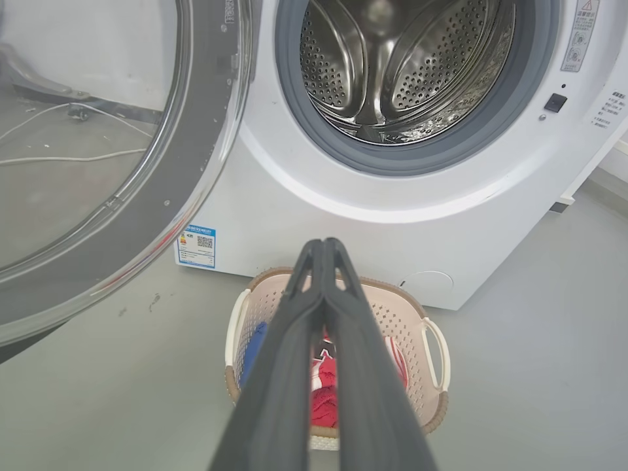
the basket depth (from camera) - 21.5 inches
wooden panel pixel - Not found
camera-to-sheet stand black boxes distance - Not in this picture
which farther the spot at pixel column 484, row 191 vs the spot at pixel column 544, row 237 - The spot at pixel column 544, row 237
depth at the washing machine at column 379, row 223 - 21.3 inches
